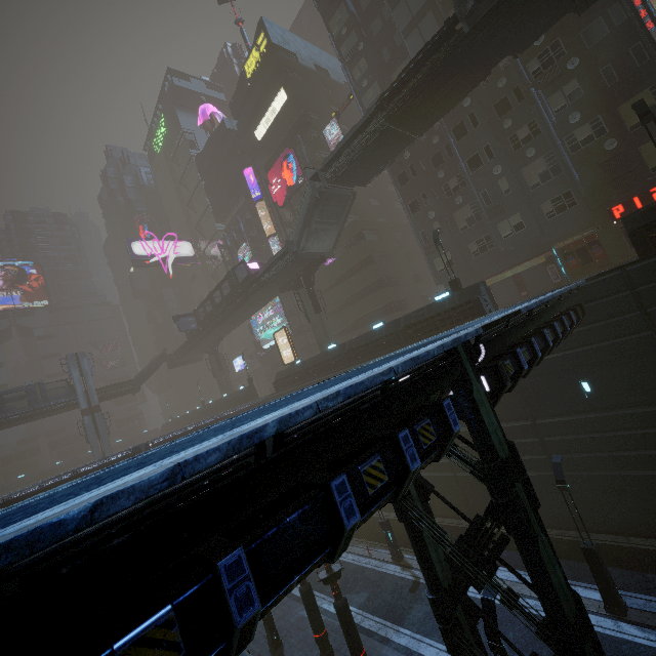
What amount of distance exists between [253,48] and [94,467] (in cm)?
5212

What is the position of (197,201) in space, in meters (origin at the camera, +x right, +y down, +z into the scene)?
(-29.16, -28.25, 73.19)

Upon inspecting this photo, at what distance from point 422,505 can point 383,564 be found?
52.4 feet

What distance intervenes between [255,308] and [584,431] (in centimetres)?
3534

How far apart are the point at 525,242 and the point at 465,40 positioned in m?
13.9

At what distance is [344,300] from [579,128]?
26784mm

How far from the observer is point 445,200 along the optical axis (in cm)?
3011

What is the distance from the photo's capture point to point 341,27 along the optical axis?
108ft

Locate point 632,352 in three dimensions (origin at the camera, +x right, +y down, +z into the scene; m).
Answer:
(13.28, 1.05, 14.28)

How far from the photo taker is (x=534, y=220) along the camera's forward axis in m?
24.4

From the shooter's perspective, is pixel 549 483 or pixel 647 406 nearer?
pixel 647 406

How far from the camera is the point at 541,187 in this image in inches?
977

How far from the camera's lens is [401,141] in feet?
79.8

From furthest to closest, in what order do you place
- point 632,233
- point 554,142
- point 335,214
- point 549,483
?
point 335,214 → point 554,142 → point 549,483 → point 632,233

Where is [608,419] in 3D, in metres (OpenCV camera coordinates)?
(13.08, 4.28, 15.30)

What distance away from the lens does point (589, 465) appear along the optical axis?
635 inches

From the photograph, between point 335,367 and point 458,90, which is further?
point 335,367

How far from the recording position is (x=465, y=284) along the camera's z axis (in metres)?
30.1

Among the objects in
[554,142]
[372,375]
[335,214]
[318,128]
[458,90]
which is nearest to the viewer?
[372,375]

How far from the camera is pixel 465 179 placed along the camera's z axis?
2798 centimetres

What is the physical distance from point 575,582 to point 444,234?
80.4 feet

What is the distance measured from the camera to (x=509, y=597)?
629cm
